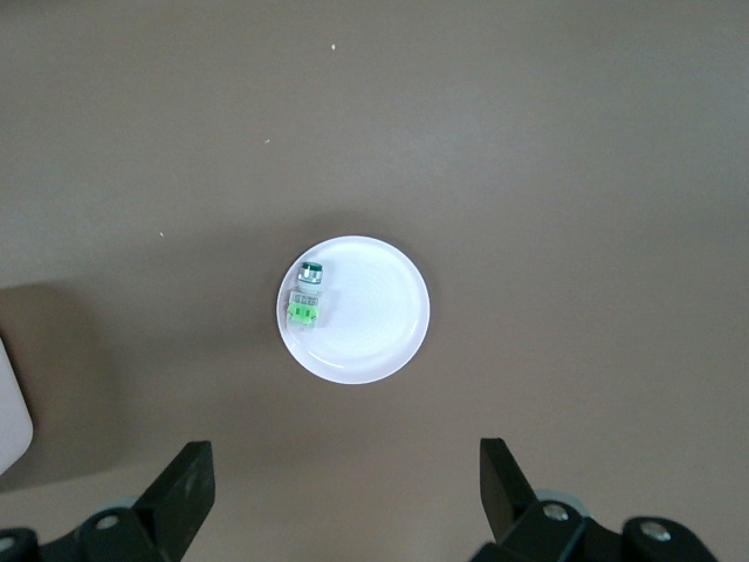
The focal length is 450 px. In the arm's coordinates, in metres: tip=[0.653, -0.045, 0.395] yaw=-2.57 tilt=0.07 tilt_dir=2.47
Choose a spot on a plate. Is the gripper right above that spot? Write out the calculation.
Plate: pixel (368, 333)
Spot straight below the gripper: (357, 273)
Offset right in the image ≈ 0.012 m
Offset up in the image ≈ -0.076 m
Image right, in the arm's axes = (cos(yaw), sin(yaw)) = (cos(-2.57), sin(-2.57)) = (-0.841, -0.541)
Image up, in the arm's axes = (-sin(yaw), cos(yaw)) = (0.541, -0.841)
Move = offset right × image right + offset up × image up = 0.012 × (-0.841, -0.541) + (-0.076) × (0.541, -0.841) = (-0.051, 0.057) m
Target = tip + move = (0.653, -0.045) + (-0.051, 0.057) = (0.602, 0.012) m
Distance to move = √((-0.051)² + 0.057²) = 0.076 m
Lined up (within 0.02 m)? 0.076 ≥ 0.02, so no
